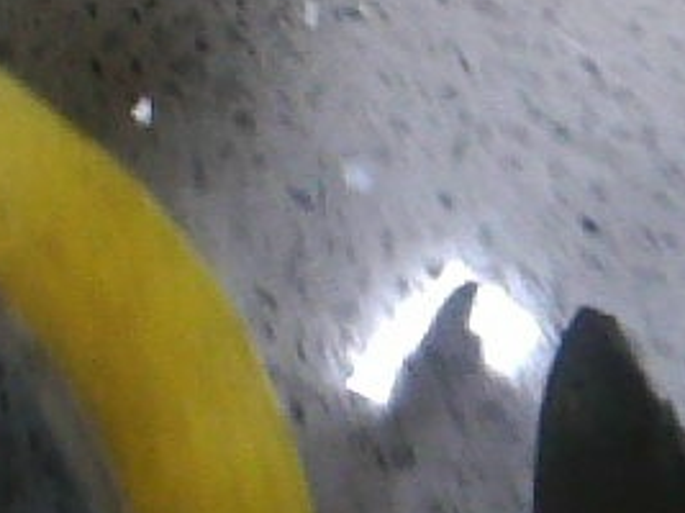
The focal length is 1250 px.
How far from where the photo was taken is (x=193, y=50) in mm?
154

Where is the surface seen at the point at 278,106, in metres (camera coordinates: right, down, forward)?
(-0.008, -0.019, 0.155)

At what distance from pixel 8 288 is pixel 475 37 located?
75mm

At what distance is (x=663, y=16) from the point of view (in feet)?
0.523

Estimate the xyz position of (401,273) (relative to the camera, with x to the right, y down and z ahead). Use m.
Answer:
(0.007, 0.002, 0.156)

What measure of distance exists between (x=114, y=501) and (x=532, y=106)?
7.8 centimetres

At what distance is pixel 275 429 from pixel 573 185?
64mm

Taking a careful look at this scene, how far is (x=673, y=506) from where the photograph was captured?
0.095 m

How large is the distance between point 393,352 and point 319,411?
12 millimetres

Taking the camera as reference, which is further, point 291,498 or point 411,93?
point 411,93

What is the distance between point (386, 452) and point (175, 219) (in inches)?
1.51

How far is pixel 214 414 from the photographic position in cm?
10.7

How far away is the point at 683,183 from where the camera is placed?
160mm

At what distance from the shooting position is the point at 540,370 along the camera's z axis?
0.158m

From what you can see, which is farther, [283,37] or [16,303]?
[283,37]

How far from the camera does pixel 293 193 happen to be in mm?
155

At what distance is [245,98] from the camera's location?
154 millimetres

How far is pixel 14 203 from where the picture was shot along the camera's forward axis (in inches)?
4.13

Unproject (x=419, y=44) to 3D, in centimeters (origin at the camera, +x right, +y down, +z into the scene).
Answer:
(1.0, -2.6, 15.6)
